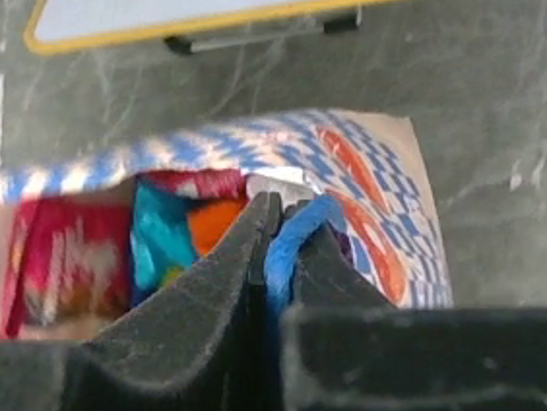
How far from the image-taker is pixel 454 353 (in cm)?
4.4

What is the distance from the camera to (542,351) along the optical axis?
0.043 m

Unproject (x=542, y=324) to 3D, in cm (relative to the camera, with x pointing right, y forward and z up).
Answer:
(1.6, 4.4, -0.7)

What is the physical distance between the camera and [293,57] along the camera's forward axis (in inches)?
22.88

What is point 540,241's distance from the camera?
1.750 feet

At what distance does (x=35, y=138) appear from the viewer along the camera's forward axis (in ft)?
2.025

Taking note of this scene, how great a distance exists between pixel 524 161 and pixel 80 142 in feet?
1.117

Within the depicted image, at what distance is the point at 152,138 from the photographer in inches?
23.48

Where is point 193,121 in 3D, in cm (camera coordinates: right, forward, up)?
(-6.2, 59.2, 6.6)

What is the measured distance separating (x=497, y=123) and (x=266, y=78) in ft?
0.581

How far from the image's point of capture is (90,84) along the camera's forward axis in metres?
0.613

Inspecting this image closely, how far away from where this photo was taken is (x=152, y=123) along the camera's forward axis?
1.964 feet

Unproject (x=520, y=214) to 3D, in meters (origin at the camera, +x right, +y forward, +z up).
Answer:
(0.176, 0.538, -0.006)

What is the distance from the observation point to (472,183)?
54.6 cm
